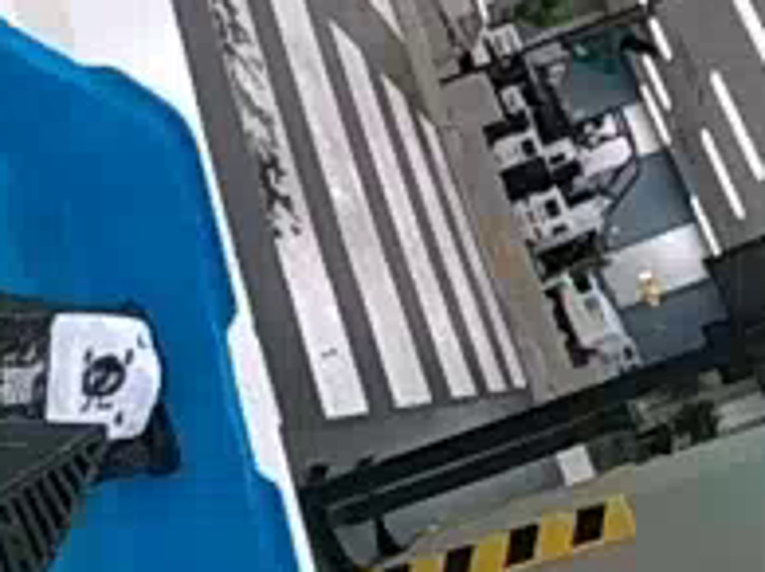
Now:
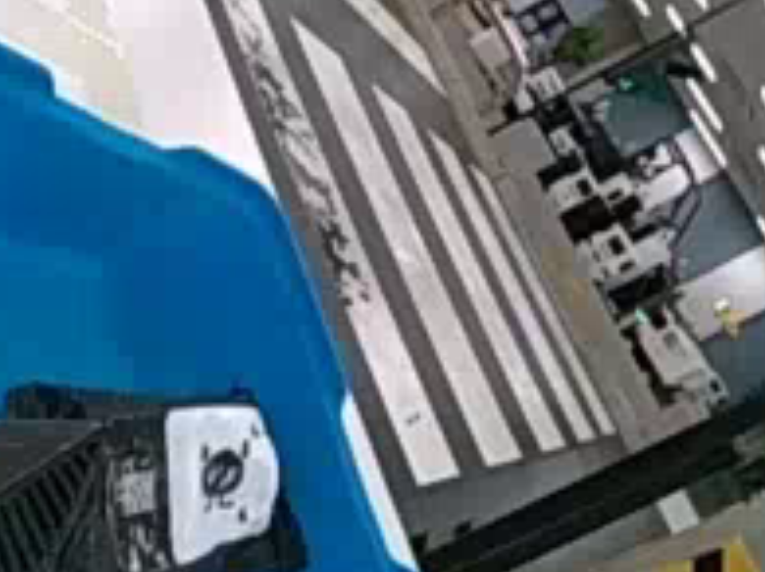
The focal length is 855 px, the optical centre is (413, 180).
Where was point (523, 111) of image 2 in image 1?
[478, 65]
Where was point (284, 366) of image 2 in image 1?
[179, 284]
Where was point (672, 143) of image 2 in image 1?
[620, 114]
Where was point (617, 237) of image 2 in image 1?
[554, 199]
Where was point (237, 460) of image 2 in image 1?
[119, 366]
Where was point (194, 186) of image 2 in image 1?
[106, 103]
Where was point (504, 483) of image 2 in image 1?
[410, 424]
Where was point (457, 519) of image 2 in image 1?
[360, 453]
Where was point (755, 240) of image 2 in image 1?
[686, 218]
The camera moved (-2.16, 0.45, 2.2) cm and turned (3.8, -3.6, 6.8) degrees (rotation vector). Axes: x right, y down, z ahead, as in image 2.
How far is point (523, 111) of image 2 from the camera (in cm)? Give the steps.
Match in image 1: (478, 65)
Lens distortion: small
Without the rotation = (478, 65) rotated by (-3.8, 3.6, -6.8) degrees = (521, 112)
Disparity in x = 521 - 523 = -2 px, too small to triangulate
Depth by eye ≈ 821.1 cm
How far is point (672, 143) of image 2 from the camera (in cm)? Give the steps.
Match in image 1: (620, 114)
Lens distortion: small
Without the rotation = (620, 114) rotated by (-3.8, 3.6, -6.8) degrees = (671, 143)
Disparity in x = 671 - 672 = -1 px, too small to triangulate
Depth by eye ≈ 916.4 cm
